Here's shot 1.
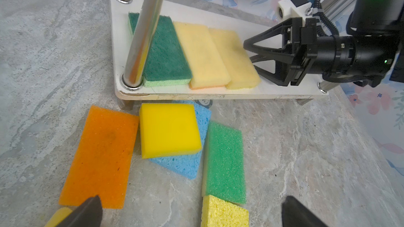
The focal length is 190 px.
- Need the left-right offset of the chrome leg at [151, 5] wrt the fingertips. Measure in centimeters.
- left 3.1 cm
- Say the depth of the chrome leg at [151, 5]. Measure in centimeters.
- approx. 15.4 cm
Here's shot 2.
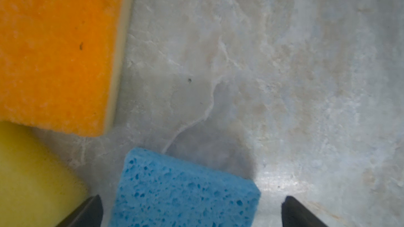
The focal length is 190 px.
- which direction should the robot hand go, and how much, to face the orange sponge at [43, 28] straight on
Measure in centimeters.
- left 7.0 cm; up 7.6 cm
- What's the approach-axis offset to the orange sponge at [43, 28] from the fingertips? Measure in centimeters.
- approx. 3.5 cm
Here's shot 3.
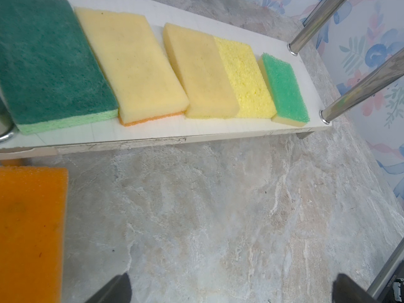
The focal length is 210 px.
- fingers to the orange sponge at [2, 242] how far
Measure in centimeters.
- approx. 20.1 cm
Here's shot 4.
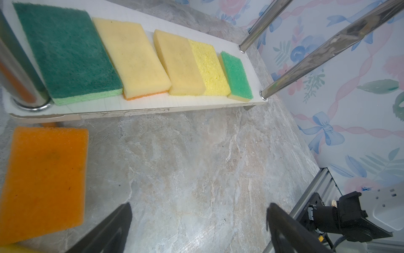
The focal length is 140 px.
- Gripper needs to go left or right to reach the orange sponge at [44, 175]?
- left
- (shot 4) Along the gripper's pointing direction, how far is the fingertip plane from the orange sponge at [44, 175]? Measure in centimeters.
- approx. 6.9 cm
